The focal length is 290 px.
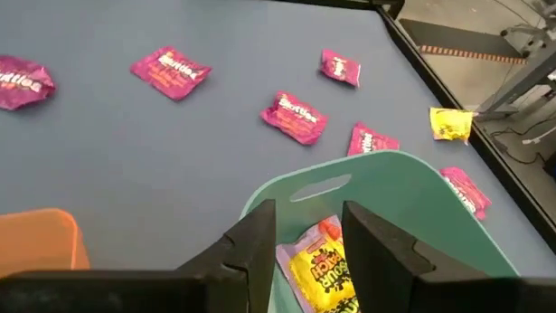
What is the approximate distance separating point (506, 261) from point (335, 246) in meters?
0.138

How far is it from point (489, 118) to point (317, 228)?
2.426 m

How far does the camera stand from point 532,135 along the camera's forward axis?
2100 millimetres

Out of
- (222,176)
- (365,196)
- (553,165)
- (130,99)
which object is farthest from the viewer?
(553,165)

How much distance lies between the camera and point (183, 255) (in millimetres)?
270

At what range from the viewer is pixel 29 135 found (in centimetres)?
29.7

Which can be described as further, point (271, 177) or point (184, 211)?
point (271, 177)

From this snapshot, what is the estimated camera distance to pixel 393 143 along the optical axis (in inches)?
16.94

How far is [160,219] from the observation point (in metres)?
0.283

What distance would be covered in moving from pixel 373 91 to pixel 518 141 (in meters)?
2.240

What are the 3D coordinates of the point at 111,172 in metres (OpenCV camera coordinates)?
(-0.168, 0.016, 0.297)

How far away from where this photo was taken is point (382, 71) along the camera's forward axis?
0.535m

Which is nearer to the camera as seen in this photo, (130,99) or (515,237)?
(130,99)

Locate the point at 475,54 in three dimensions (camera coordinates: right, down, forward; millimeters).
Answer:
(1871, -961, 2695)

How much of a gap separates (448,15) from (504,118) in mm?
1495

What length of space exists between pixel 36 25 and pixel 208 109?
246 millimetres

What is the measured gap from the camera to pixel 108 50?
39.0cm

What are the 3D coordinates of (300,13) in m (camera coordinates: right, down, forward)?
(0.045, -0.282, 0.574)

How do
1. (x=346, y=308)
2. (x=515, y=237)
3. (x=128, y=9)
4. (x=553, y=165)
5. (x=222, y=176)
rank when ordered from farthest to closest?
(x=553, y=165), (x=128, y=9), (x=515, y=237), (x=222, y=176), (x=346, y=308)

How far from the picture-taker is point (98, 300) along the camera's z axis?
1.39 inches

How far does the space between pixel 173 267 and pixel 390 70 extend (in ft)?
1.609

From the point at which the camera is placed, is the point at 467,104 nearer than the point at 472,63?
Yes

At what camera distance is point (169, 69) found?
0.394 meters
